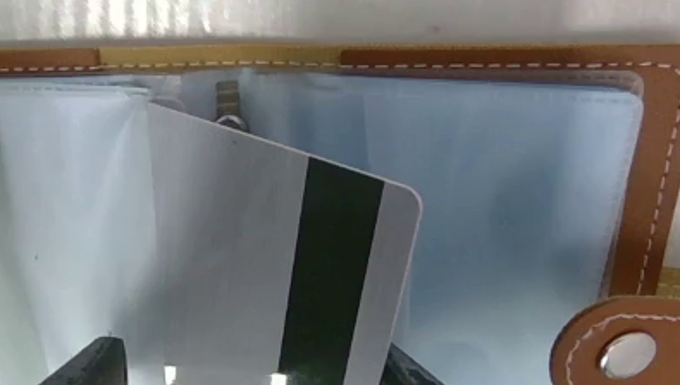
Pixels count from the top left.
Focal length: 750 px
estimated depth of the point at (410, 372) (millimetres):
120
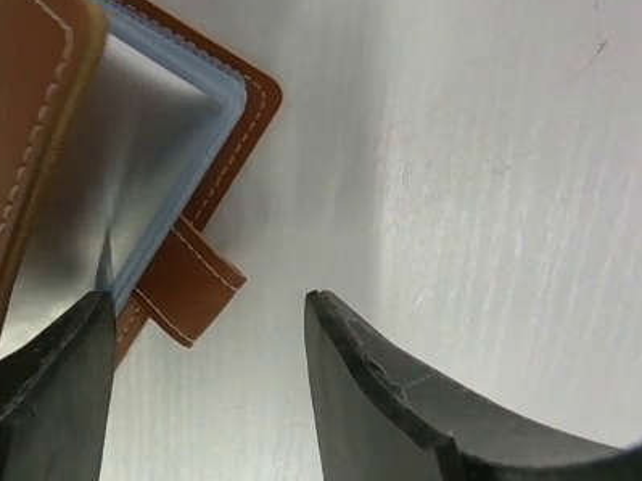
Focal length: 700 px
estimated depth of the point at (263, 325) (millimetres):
172
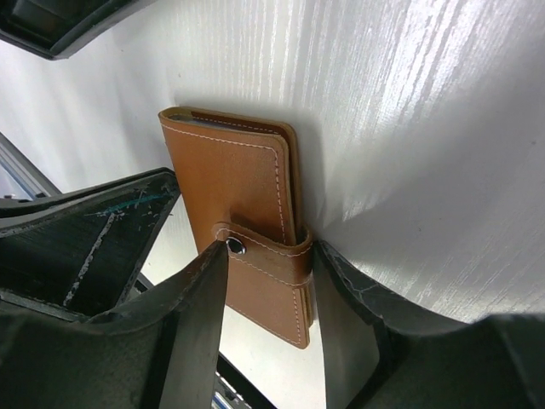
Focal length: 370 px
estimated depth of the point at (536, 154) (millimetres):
84
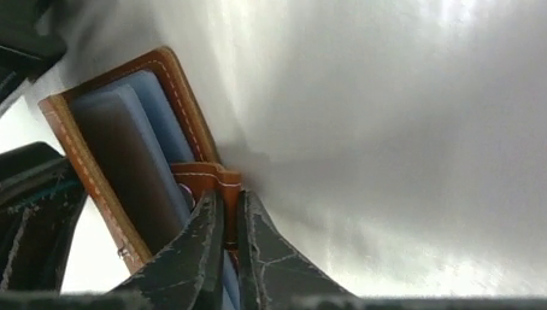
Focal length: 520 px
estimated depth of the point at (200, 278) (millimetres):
84
